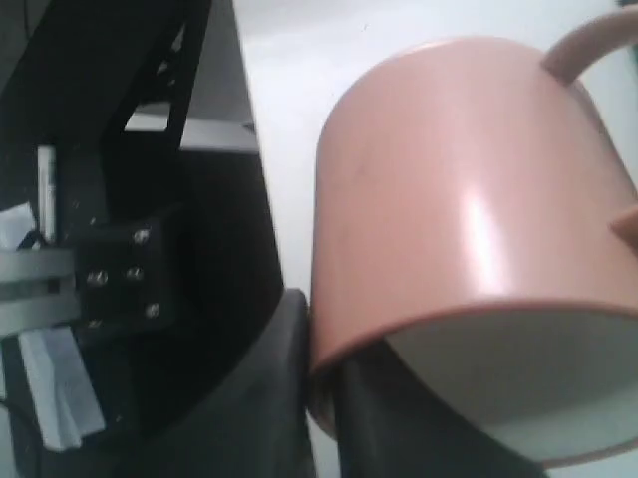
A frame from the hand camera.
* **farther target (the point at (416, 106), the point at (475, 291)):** point at (416, 106)
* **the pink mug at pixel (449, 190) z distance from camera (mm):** 93
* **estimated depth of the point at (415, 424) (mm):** 72
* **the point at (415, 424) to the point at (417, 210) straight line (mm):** 39
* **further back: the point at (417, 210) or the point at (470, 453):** point at (417, 210)
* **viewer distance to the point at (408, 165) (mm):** 101
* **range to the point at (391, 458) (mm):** 63
